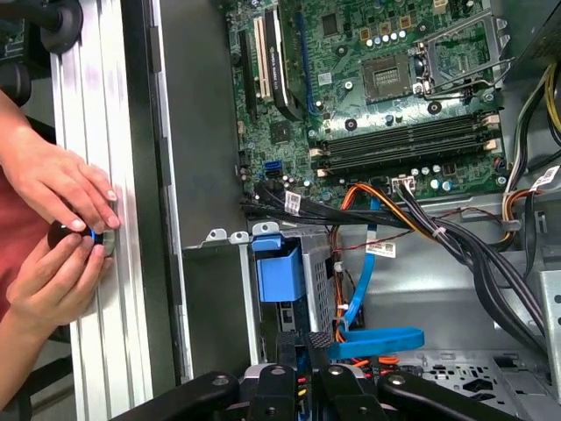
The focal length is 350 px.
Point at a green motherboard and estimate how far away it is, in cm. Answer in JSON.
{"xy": [337, 117], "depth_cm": 34.1}
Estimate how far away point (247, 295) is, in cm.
21.8
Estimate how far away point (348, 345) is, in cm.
16.7
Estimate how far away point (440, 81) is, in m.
0.305
